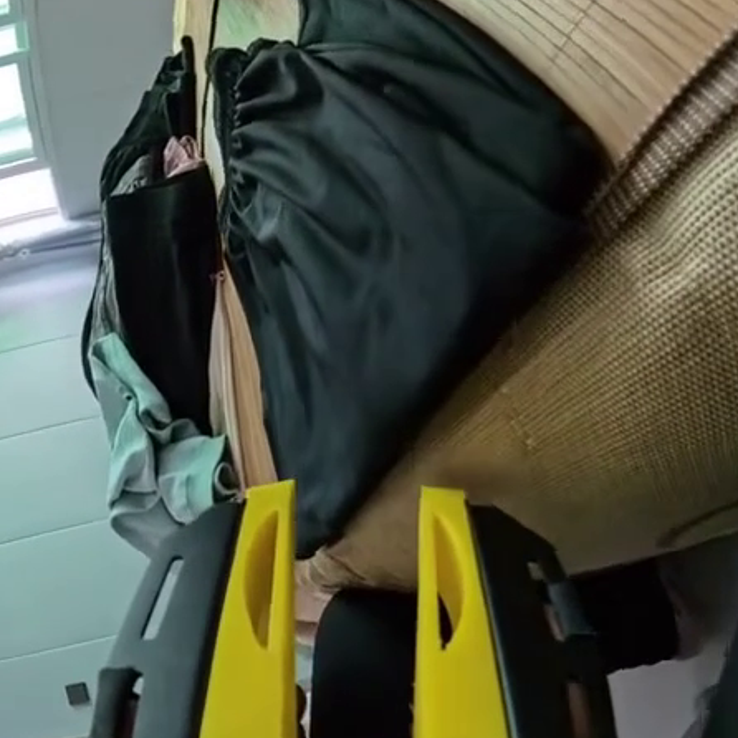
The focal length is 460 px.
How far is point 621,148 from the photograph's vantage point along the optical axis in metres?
0.115

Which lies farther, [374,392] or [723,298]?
[374,392]

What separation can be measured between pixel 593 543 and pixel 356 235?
0.622 ft

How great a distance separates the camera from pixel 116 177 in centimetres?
117.6

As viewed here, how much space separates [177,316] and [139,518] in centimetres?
51.5

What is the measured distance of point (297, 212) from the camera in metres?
0.300

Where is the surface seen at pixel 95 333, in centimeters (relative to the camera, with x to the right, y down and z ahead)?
(-80.9, -14.8, 126.0)

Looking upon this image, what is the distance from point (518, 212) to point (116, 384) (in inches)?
49.02

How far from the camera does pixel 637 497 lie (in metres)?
0.161

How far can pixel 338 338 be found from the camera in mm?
255

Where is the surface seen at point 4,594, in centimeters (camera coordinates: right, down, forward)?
(-219.2, 116.7, 196.6)

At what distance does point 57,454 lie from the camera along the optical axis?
2.632 meters

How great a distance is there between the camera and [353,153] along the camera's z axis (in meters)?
0.228

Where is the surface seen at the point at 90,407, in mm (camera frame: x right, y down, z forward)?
(-1927, 170, 2871)

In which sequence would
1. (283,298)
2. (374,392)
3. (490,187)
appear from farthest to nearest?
(283,298) > (374,392) > (490,187)

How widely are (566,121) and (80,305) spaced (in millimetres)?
3833

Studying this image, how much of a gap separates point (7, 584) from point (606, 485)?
312.4cm

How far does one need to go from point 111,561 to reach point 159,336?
81.14 inches

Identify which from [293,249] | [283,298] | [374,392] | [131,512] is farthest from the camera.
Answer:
[131,512]

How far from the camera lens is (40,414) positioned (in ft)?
8.942

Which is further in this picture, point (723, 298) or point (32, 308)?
point (32, 308)

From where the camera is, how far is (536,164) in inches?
5.12

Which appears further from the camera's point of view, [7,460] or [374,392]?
[7,460]
